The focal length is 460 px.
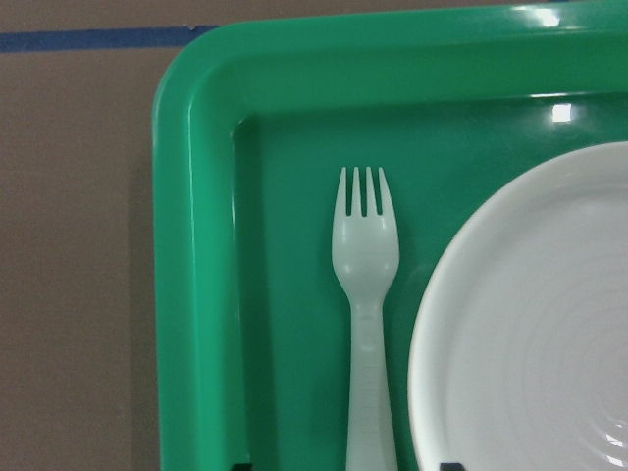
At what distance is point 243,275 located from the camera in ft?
0.604

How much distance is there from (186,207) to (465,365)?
0.389 feet

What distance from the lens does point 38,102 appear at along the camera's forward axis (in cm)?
21.1

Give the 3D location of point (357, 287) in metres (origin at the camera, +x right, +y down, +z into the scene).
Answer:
(0.017, 0.019, 0.176)

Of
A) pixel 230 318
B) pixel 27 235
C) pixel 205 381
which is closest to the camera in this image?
pixel 205 381

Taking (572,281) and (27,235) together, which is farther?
(27,235)

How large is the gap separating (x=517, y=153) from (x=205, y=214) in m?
0.131

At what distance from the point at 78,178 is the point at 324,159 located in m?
0.112

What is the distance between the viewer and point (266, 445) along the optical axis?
0.175 meters

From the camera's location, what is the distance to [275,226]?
187 millimetres

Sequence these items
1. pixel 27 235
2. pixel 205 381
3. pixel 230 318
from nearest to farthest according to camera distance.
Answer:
pixel 205 381
pixel 230 318
pixel 27 235

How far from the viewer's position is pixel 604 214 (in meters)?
0.182

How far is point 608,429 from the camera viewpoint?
6.67 inches

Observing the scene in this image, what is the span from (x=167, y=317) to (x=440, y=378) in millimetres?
103

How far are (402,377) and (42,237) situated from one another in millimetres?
166

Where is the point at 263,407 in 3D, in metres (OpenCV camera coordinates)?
(-0.020, 0.066, 0.177)

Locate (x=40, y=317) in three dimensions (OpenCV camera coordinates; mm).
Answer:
(-119, 34, 197)

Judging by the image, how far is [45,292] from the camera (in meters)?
0.199

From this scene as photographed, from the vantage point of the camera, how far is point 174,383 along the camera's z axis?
0.150 metres

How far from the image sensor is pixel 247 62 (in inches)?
6.61

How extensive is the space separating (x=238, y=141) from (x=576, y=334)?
15.4 centimetres

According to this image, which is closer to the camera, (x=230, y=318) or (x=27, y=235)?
(x=230, y=318)

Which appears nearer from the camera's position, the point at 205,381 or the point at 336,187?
the point at 205,381
